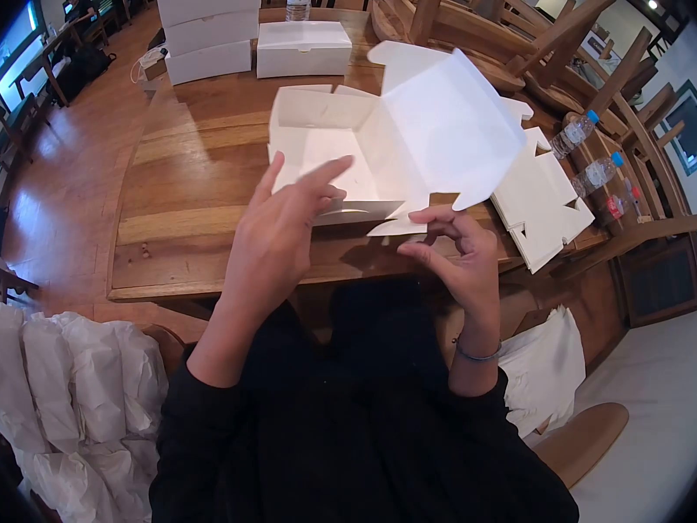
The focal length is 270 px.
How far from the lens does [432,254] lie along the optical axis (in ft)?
0.852

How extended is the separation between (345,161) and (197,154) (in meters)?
0.251

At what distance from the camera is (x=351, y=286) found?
58.7cm

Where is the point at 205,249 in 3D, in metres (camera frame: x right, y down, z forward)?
(-0.168, -0.013, 0.282)

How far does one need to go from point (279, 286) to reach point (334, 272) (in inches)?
4.05

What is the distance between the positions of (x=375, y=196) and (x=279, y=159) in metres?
0.150

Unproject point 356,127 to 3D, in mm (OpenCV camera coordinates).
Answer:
(12, -202, 371)

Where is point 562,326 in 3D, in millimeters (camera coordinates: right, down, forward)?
(584, 183, 544)

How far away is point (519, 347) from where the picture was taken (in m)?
0.503

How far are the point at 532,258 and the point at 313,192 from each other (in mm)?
349

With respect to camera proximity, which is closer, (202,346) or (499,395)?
(202,346)

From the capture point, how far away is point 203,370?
0.237 metres

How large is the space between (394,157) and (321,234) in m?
0.135

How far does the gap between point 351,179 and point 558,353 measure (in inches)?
26.94

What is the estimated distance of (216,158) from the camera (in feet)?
1.045

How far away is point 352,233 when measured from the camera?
31.0 cm

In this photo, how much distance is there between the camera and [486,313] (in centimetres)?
26.1

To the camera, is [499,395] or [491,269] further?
[499,395]

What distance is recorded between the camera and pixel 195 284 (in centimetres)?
27.0

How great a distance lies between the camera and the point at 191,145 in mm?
316
